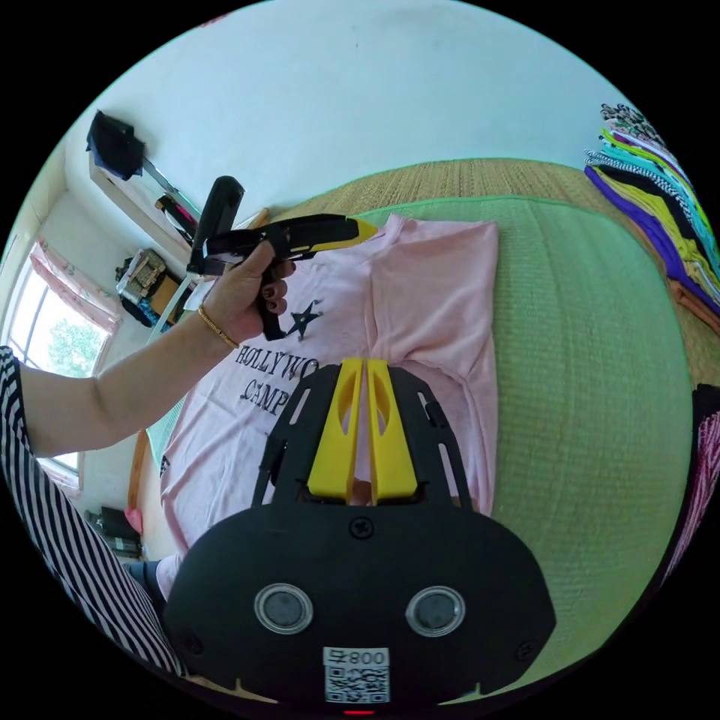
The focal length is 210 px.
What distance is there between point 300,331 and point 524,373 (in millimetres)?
315

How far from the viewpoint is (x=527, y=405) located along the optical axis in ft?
0.508

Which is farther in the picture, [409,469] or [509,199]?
[509,199]

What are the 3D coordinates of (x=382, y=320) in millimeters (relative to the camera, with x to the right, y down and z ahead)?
(24, -58, 270)

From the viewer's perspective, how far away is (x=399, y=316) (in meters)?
0.260

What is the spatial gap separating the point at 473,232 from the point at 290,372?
35.2cm

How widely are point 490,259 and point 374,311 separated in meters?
0.176

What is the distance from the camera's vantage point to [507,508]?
127 mm

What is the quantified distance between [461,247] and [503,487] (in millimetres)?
305

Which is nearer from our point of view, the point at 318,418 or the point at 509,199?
the point at 318,418

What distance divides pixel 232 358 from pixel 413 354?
0.382 metres

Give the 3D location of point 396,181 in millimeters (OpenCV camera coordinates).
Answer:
(94, -525, 464)

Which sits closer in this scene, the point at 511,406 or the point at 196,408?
the point at 511,406

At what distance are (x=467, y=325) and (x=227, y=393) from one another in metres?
0.421

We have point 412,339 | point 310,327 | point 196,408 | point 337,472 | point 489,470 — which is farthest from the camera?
point 196,408

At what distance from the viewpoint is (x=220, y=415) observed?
1.126 ft

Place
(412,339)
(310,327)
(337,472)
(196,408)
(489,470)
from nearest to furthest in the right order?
(337,472), (489,470), (412,339), (310,327), (196,408)

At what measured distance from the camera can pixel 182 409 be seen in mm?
429

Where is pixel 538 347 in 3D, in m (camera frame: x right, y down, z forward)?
(0.176, -0.018, 0.169)

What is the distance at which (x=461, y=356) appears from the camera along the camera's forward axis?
0.658 ft

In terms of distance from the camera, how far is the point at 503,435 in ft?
0.509

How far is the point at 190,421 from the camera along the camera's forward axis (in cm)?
39.2

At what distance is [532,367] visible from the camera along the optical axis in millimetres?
165
